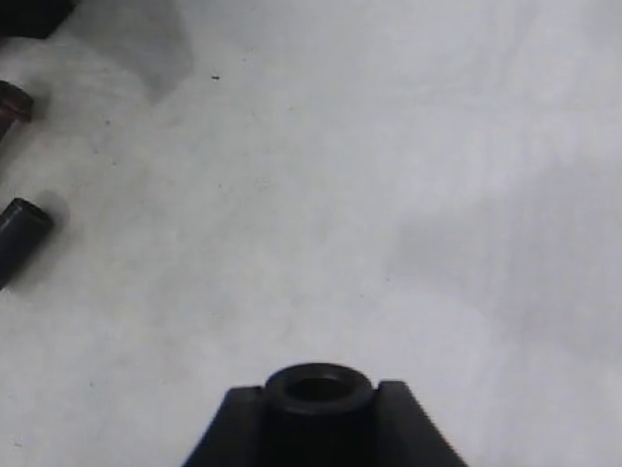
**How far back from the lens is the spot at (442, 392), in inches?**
about 9.6 inches

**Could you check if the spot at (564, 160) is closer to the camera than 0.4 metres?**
yes

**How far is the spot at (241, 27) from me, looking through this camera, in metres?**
about 0.268 metres

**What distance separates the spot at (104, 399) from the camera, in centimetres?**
about 26.2 centimetres

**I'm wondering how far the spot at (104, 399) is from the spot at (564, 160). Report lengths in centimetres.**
about 19.3 centimetres

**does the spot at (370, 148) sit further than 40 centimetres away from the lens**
no

